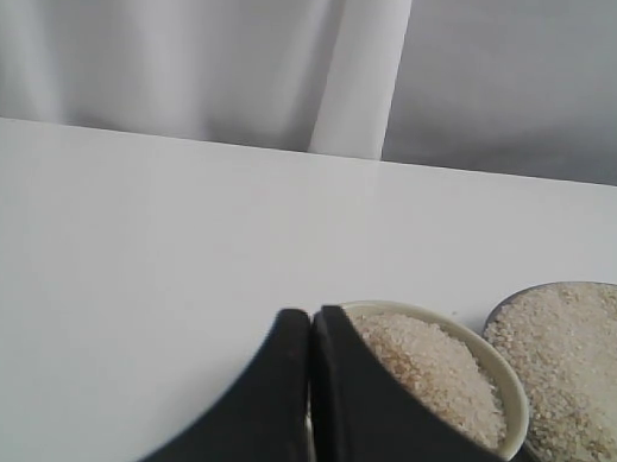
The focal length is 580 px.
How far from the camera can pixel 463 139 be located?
0.723 m

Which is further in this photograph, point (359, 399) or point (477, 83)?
point (477, 83)

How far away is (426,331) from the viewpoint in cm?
34.6

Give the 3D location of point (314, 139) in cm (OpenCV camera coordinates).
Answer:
(0.7, -10.9, 69.6)

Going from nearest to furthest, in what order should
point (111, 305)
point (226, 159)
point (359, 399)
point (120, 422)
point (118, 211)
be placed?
1. point (359, 399)
2. point (120, 422)
3. point (111, 305)
4. point (118, 211)
5. point (226, 159)

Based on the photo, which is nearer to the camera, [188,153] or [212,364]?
[212,364]

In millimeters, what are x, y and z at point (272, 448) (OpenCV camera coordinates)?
(-4, 24, 67)

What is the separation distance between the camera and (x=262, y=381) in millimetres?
86

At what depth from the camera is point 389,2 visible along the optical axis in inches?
23.13

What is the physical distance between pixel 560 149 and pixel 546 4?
187 millimetres

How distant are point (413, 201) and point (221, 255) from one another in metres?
0.227

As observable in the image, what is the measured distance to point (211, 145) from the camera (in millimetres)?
678

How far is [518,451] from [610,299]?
169 mm

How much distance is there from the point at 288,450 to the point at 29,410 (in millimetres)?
315

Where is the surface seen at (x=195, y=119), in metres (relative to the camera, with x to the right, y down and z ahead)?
(-0.135, -0.134, 0.695)

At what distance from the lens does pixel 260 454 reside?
65 millimetres

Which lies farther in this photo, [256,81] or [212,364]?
[256,81]

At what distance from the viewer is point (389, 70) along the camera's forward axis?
0.631m

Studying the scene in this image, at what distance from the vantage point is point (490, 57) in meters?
0.662

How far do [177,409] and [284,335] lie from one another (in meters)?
0.261

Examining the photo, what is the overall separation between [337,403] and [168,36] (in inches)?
24.35

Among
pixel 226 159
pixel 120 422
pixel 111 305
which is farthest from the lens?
pixel 226 159

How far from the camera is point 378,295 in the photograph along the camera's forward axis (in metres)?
0.452
